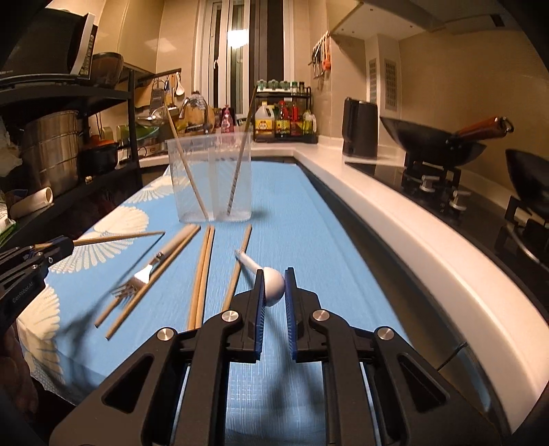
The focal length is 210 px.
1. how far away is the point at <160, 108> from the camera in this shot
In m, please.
approx. 1.223m
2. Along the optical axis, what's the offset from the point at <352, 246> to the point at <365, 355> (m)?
approx. -0.229m
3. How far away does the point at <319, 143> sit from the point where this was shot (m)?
approx. 1.221m
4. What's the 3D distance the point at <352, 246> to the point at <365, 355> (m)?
approx. 0.243m
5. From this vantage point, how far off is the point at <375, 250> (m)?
approx. 0.291m
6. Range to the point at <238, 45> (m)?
approx. 1.188m
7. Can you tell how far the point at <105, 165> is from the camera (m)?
approx. 0.694m
